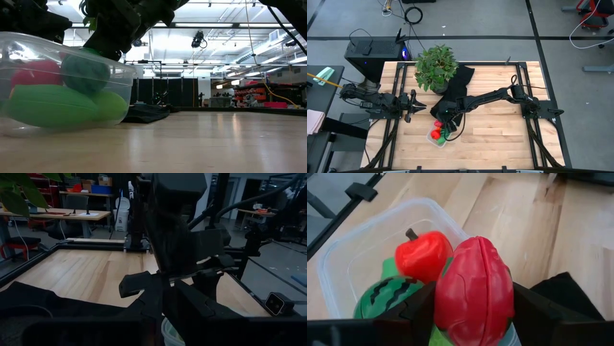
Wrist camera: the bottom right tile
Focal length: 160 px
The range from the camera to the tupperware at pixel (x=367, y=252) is twenty-four centimetres.
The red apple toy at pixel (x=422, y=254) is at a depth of thirteen centimetres.
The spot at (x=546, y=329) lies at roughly seven centimetres from the camera.
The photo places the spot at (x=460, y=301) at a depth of eight centimetres.
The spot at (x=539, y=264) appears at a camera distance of twenty-one centimetres.
